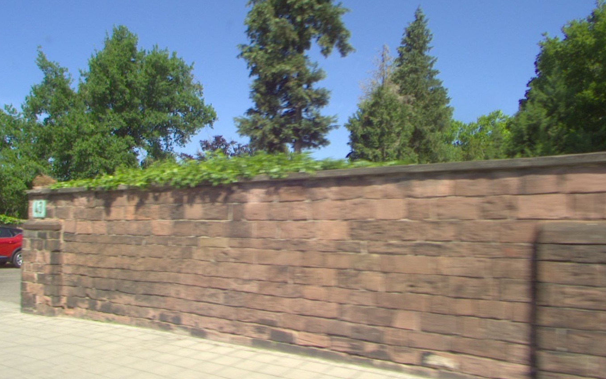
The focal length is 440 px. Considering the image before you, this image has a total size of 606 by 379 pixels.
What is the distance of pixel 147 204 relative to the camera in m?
6.15

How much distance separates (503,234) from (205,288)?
351 centimetres

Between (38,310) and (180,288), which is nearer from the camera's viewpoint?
(180,288)

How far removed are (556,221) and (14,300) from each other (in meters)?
8.24

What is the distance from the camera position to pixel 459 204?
422 cm

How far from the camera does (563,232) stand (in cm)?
382

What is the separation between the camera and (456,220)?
13.8 feet

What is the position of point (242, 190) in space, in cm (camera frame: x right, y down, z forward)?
(-75, 1, 540)

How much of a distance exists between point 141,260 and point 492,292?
14.9ft

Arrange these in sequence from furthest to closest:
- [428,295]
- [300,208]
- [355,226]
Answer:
[300,208] > [355,226] > [428,295]

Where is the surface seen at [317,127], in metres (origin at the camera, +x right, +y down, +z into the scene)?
(0.38, -1.58, 12.09)

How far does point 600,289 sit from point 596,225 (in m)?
0.49

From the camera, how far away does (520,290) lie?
379 cm

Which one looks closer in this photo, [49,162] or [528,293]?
[528,293]

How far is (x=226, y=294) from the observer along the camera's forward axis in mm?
5355

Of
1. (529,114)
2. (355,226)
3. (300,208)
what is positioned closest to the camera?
(355,226)

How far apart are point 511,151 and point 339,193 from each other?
577 inches

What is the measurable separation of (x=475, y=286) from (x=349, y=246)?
1252 mm

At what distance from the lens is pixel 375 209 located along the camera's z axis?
180 inches

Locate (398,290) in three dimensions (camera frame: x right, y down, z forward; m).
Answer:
(0.93, 0.96, 4.36)

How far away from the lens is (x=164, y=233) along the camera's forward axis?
5.98 meters

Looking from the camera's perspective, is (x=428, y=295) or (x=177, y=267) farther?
(x=177, y=267)

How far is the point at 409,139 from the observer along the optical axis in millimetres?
26552
